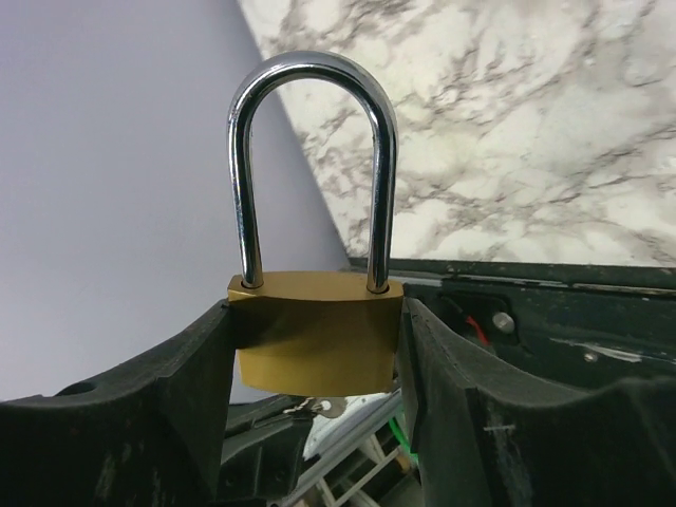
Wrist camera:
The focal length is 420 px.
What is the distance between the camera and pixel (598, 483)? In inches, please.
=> Roughly 1.8in from the viewpoint.
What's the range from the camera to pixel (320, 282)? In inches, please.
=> Approximately 5.8in.
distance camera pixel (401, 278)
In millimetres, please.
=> I'd estimate 659mm.
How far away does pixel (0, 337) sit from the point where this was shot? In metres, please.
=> 0.561m from the camera.
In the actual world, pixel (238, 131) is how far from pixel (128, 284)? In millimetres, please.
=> It comes to 608mm.
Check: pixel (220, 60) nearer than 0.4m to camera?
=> no
